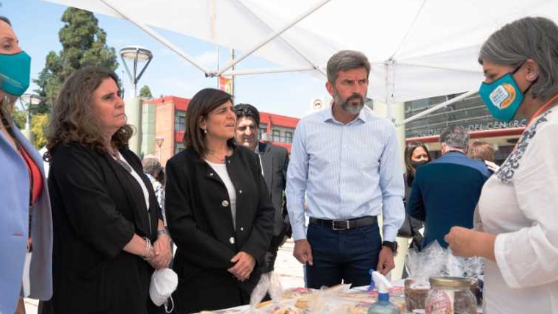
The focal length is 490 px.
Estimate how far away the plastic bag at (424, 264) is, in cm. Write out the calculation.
Edge pixels: (426, 246), (426, 288)
Physical size ≈ 16.1 cm
Size in the image = 288 − 246 = 42 px
Distance from the camera = focal length × physical size / size in the image = 490 × 16.1 / 42 = 187.8 cm
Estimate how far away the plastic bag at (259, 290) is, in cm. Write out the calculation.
Edge pixels: (269, 274), (249, 308)
Physical size ≈ 15.9 cm
Size in the image = √((269 − 249)² + (308 − 274)²) = 39 px
Distance from the camera = focal length × physical size / size in the image = 490 × 15.9 / 39 = 199.8 cm
